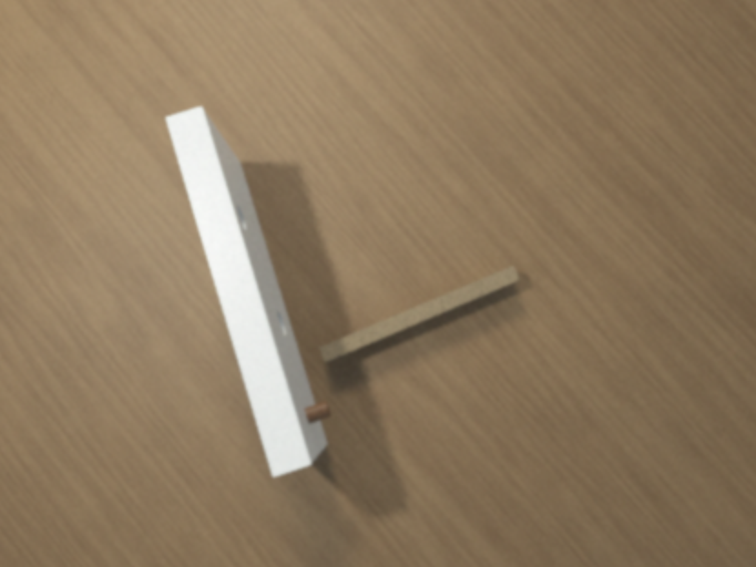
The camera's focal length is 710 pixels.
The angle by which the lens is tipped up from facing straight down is 7 degrees.
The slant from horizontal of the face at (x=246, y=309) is 0 degrees.
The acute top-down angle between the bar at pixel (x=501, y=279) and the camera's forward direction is 72 degrees.
